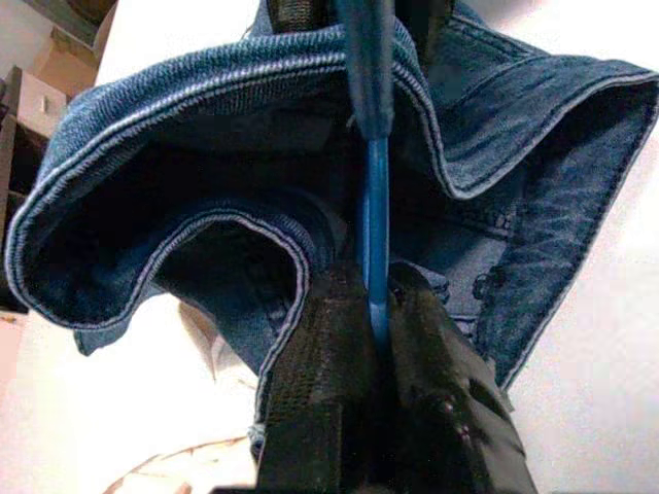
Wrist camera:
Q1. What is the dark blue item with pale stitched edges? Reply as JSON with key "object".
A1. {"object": "denim garment"}

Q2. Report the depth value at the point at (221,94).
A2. 7.2 cm

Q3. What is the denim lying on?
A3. The denim is lying on a white surface.

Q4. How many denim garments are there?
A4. Just one

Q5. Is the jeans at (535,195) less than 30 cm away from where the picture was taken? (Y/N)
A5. Y

